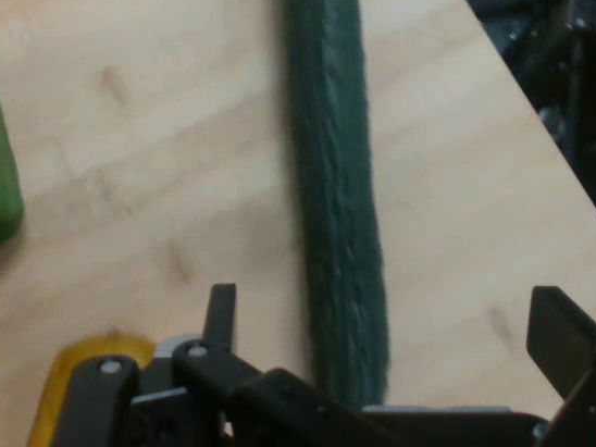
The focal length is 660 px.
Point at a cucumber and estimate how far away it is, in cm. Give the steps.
Location: (328, 115)
Endpoints: (297, 168), (370, 162)
Size in the image = √((370 - 297)² + (168 - 162)²) = 73 px
True size ≈ 3.5 cm
Depth = focal length · true size / size in the image = 660 · 3.5 / 73 = 31.6 cm
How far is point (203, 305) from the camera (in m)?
0.319
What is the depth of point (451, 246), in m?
0.326
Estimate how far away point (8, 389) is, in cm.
31.0
